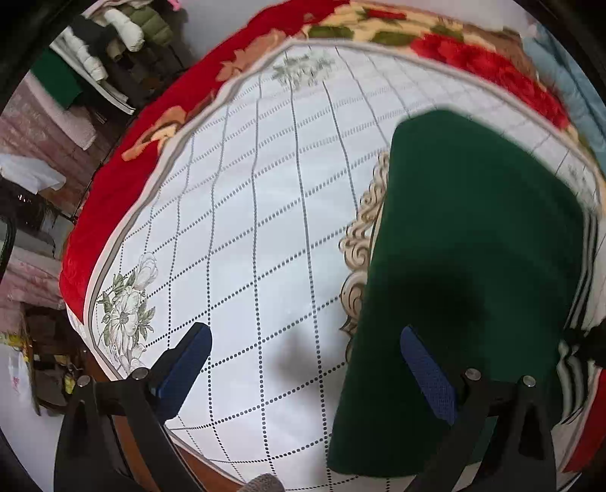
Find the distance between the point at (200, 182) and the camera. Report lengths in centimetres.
26.2 cm or so.
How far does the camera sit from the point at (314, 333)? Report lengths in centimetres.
Approximately 18.8 cm.
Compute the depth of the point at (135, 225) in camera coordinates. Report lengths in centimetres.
26.2 cm from the camera.
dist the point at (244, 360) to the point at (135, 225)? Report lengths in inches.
It comes to 9.5 in.
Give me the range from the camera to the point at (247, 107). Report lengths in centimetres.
Close to 29.2 cm.
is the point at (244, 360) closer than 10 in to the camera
yes
